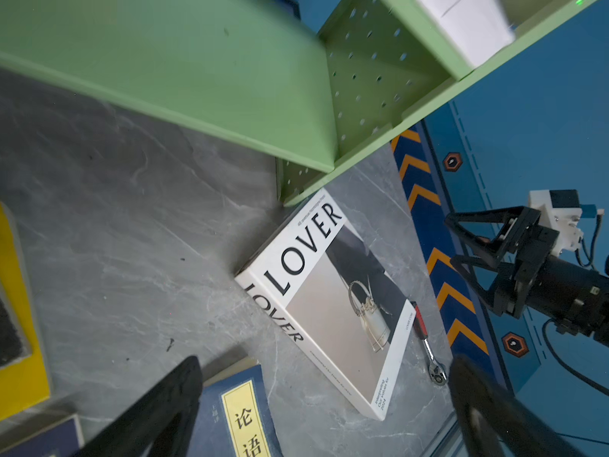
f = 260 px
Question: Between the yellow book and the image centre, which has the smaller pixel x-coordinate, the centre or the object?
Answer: The object

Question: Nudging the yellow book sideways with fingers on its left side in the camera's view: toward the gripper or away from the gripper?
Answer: Toward the gripper

